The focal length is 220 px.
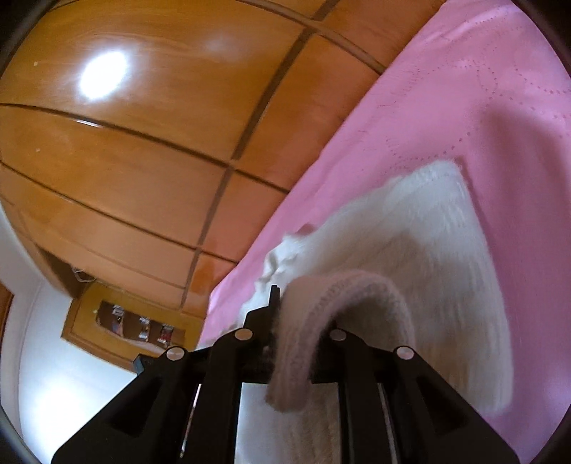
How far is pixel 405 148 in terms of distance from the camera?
0.19 m

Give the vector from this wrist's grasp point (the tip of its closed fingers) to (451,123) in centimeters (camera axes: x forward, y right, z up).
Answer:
(0.8, 15.1, 14.2)

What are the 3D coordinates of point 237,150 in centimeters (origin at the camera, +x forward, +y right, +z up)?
(46.1, -10.6, 19.8)

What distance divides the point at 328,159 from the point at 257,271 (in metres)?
0.29

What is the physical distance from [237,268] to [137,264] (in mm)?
525

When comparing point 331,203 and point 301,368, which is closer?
point 301,368

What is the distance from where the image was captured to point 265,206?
1.916 ft

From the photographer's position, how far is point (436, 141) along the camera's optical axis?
0.15 metres

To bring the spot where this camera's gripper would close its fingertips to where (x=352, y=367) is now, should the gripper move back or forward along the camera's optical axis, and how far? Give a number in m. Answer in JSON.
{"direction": "back", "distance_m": 0.066}

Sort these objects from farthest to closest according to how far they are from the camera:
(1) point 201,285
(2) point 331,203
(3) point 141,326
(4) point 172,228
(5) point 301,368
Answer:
(3) point 141,326 → (1) point 201,285 → (4) point 172,228 → (2) point 331,203 → (5) point 301,368

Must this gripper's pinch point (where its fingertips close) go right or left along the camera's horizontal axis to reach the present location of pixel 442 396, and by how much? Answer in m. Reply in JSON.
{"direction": "right", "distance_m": 0.051}

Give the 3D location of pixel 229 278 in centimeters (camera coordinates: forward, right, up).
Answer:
(77.5, -20.0, -14.4)

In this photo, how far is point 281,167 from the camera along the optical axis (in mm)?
489

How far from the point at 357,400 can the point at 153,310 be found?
2.88 m

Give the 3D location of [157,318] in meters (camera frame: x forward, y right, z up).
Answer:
(2.278, -1.565, -0.986)

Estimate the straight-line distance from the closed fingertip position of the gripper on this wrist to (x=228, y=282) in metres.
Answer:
0.67

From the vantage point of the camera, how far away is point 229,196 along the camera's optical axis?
1.848 ft

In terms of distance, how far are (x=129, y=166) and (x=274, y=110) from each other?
43.3 centimetres

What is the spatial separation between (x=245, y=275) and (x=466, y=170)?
0.54 meters

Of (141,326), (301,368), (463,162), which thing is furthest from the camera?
(141,326)

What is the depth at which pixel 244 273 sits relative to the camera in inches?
23.81

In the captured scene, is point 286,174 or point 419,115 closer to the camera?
point 419,115

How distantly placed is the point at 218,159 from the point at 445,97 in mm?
466

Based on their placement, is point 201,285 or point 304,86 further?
point 201,285

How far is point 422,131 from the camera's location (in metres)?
0.17

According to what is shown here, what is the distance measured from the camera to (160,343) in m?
2.72

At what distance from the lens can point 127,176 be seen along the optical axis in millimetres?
508
